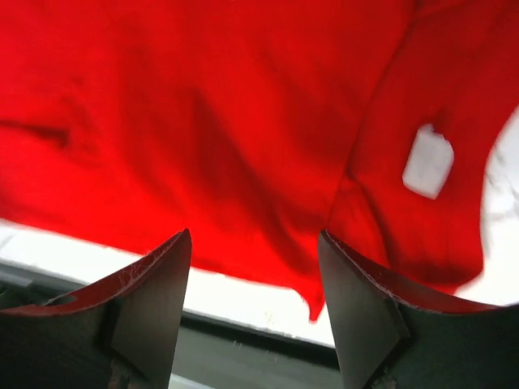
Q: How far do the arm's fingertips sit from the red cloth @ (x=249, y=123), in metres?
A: 0.063 m
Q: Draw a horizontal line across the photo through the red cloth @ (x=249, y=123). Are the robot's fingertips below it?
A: yes
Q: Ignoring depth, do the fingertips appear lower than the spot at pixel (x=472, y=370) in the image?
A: no
